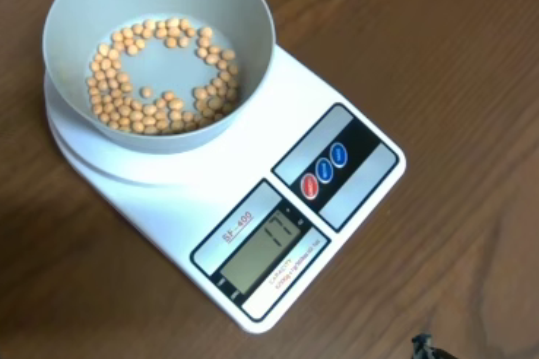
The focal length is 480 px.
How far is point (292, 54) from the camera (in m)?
0.343
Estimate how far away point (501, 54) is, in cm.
34.8
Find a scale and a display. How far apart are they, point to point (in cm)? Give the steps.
Scale: pixel (250, 206), depth ≈ 28.3 cm
Display: pixel (272, 240), depth ≈ 27.9 cm
Offset across the image ≈ 2.3 cm
Depth offset = 28.3 - 27.9 = 0.4 cm
Distance = √(offset across the image² + depth offset²) = √(2.3² + 0.4²) = 2.3 cm
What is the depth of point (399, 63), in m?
0.343
